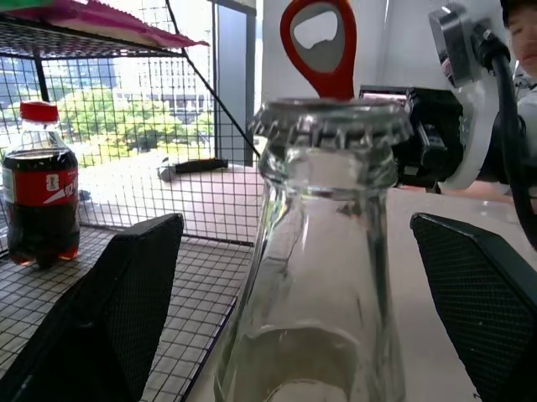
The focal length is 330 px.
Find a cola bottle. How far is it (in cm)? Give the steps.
Location: (39, 167)
Endpoints: (38, 101), (42, 268)
Size in pixels = √((42 - 38)² + (268 - 101)²) = 167 px
Real size ≈ 15.9 cm
Distance from the camera = focal length · real size / size in pixels = 330 · 15.9 / 167 = 31.4 cm
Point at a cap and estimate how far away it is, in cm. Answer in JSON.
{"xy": [34, 110], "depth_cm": 29.7}
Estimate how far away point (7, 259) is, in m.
0.319
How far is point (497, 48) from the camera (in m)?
0.143
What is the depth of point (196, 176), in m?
0.629
